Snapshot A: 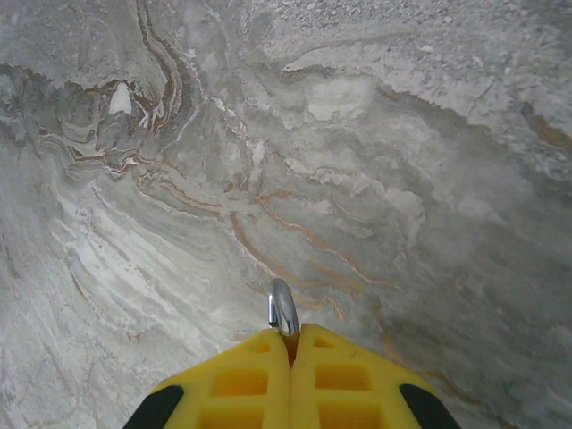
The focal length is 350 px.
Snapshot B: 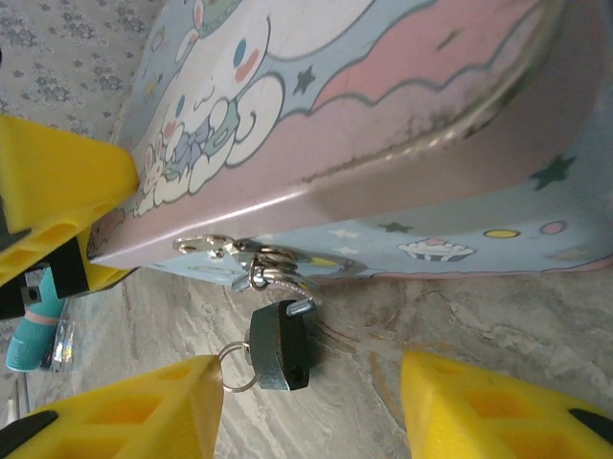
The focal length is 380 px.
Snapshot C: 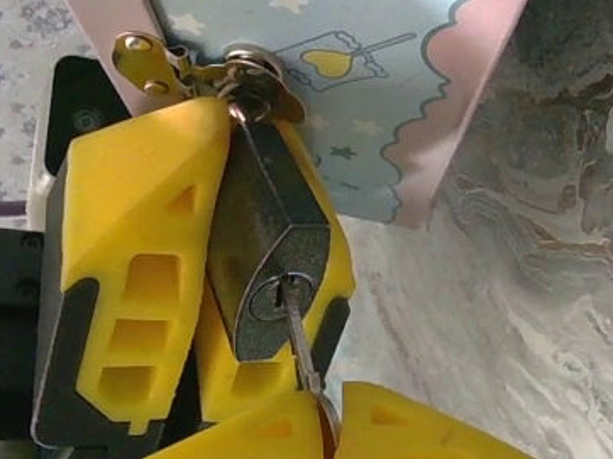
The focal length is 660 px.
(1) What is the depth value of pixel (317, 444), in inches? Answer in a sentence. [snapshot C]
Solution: Its depth is about 3.0 inches.
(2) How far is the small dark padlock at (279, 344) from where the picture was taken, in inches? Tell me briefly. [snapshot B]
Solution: Around 5.2 inches.
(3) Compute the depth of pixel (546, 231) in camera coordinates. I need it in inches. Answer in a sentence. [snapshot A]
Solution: Its depth is about 3.4 inches.
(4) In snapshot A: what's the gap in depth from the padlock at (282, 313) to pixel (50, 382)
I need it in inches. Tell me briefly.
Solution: About 5.2 inches.
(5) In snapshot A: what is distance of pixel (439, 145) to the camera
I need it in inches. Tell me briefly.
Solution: About 4.0 inches.
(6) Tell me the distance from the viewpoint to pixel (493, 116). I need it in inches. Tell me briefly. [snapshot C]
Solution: 8.8 inches from the camera.
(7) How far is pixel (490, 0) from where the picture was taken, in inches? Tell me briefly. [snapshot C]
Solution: 3.6 inches.
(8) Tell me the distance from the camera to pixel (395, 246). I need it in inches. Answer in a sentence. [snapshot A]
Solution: I'd say 4.2 inches.
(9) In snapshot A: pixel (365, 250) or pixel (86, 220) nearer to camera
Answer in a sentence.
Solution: Pixel (365, 250) is closer.
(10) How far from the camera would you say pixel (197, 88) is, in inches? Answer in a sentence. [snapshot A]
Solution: Pixel (197, 88) sits about 6.3 inches away.
